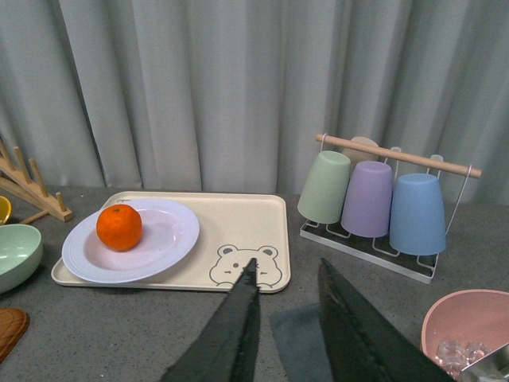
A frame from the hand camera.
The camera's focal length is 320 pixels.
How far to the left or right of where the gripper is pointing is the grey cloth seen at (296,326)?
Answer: Just about 0.05 m to the right.
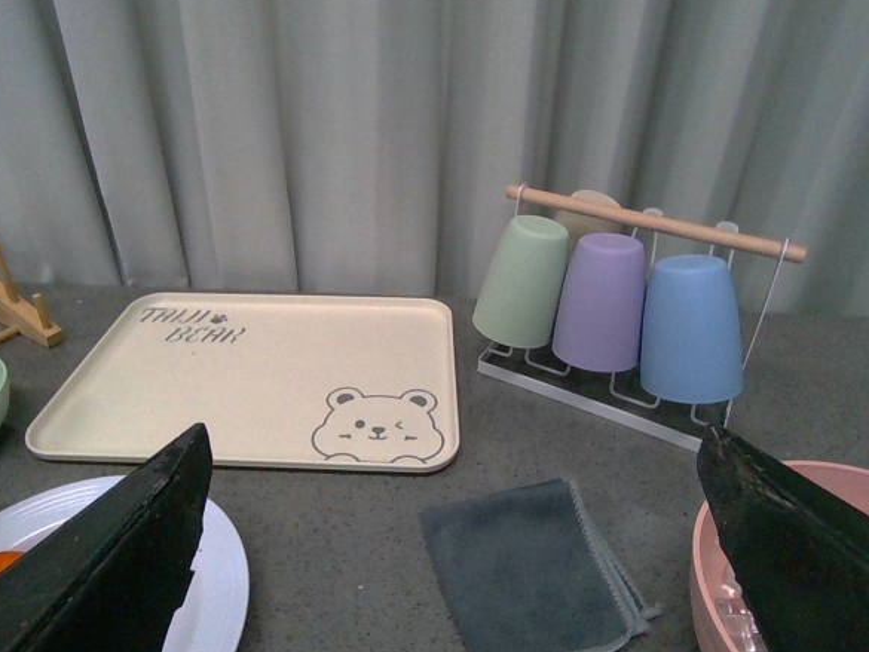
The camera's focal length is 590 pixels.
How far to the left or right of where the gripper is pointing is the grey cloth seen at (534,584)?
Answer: Just about 0.08 m to the right.
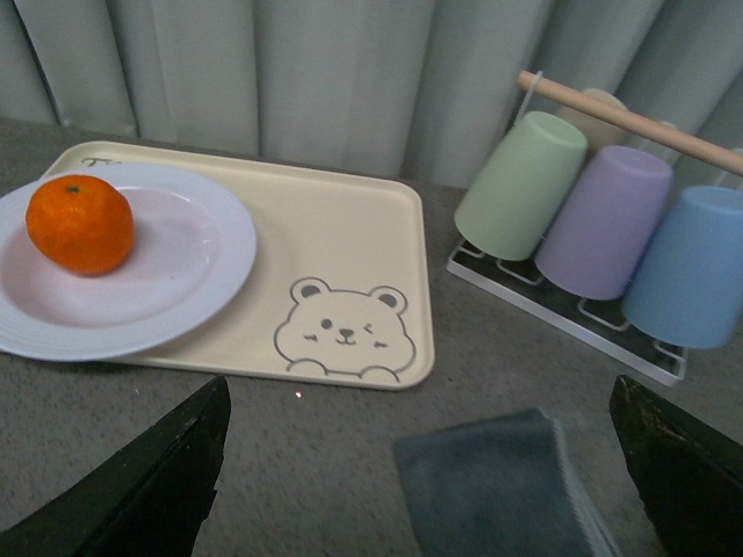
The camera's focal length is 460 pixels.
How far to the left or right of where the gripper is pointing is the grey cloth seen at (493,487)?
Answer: Just about 0.07 m to the right.
